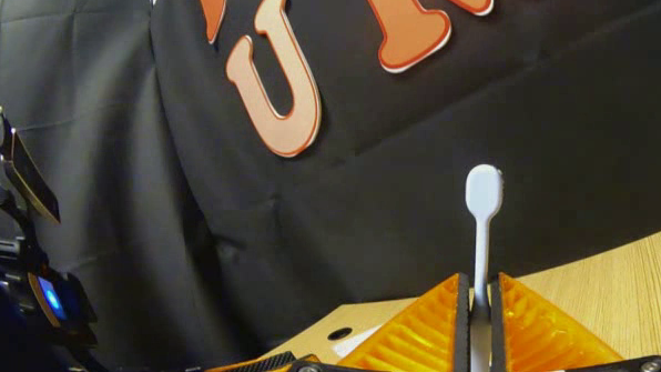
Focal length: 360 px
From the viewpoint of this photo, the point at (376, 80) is 49.1 centimeters away.
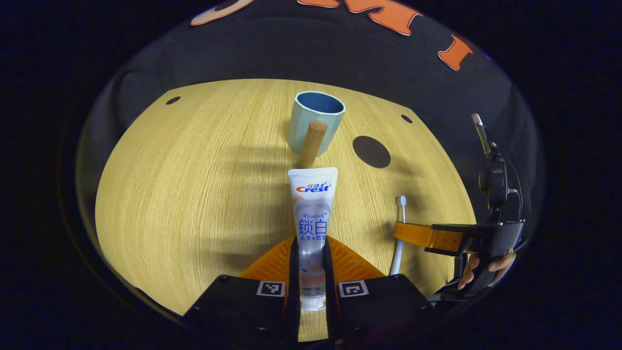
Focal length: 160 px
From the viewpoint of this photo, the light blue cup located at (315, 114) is 19.7 centimeters away.
